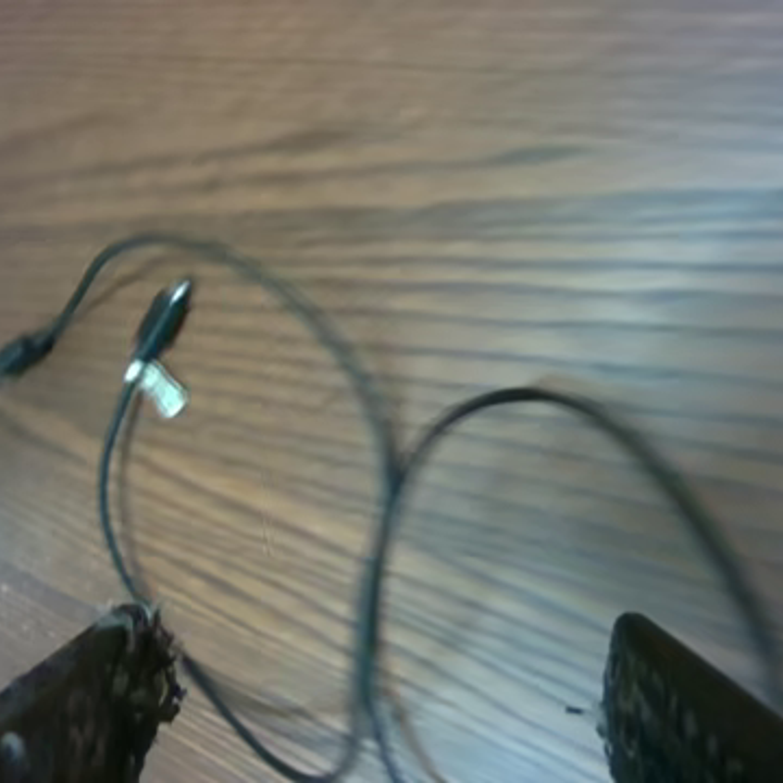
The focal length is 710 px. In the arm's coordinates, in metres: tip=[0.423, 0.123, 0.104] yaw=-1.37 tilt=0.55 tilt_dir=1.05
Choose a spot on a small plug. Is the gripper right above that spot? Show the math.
Small plug: at (25, 349)
Where the gripper would land: (565, 486)
Offset right in the picture ≈ -0.215 m
Offset up in the picture ≈ 0.036 m
Picture right, in the arm's axes = (cos(yaw), sin(yaw)) = (cos(-1.37), sin(-1.37)) = (0.199, -0.980)
Picture up, in the arm's axes = (-sin(yaw), cos(yaw)) = (0.980, 0.199)
Move = offset right × picture right + offset up × picture up = -0.215 × (0.199, -0.980) + 0.036 × (0.980, 0.199) = (-0.008, 0.218) m
Goal = tip + move = (0.423, 0.123) + (-0.008, 0.218) = (0.415, 0.341) m
Length of the move = √((-0.008)² + 0.218²) = 0.218 m
Lined up (within 0.02 m)? 0.218 ≥ 0.02, so no
